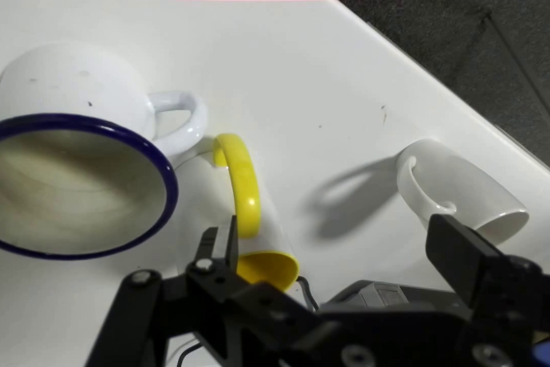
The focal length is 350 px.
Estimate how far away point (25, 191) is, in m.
0.187
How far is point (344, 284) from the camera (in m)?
0.528
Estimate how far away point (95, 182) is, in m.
0.218
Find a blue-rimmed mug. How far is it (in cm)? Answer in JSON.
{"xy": [62, 148], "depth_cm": 21.4}
